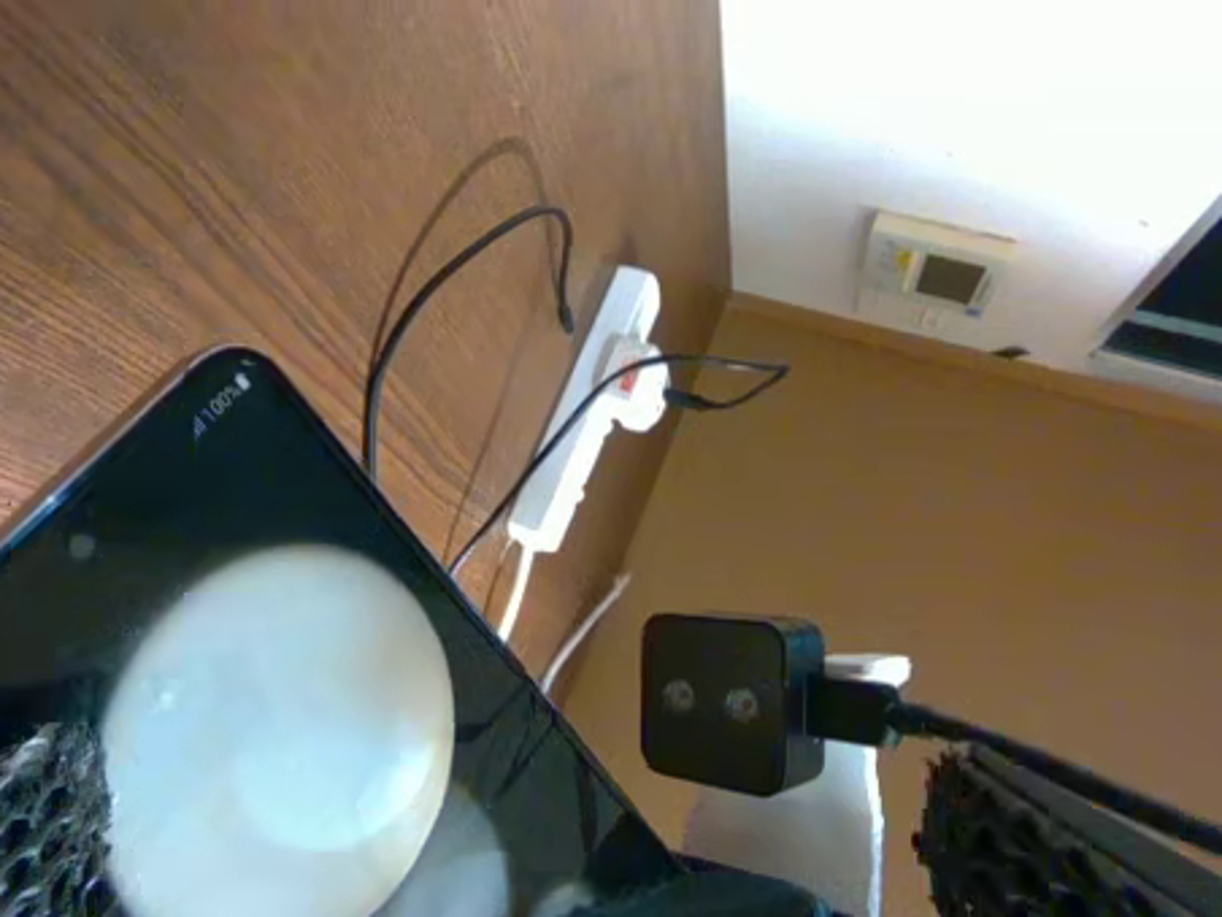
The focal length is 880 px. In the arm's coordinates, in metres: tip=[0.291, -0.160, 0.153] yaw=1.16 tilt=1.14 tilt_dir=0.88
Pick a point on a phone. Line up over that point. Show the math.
Phone: at (220, 477)
Going straight down, the gripper lands at: (204, 642)
Error right in the picture ~ 0.015 m
Error up in the picture ~ 0.014 m
Picture right, in the arm's axes = (cos(yaw), sin(yaw)) = (cos(1.16), sin(1.16)) = (0.399, 0.917)
Picture up, in the arm's axes = (-sin(yaw), cos(yaw)) = (-0.917, 0.399)
Move = error right * picture right + error up * picture up = 0.015 * (0.399, 0.917) + 0.014 * (-0.917, 0.399) = (-0.007, 0.019) m
Goal = tip + move = (0.291, -0.160) + (-0.007, 0.019) = (0.284, -0.141) m
Distance to move = sqrt((-0.007)**2 + 0.019**2) = 0.02025 m
Lined up before the move (within 0.02 m)? 0.02025 >= 0.02, so no
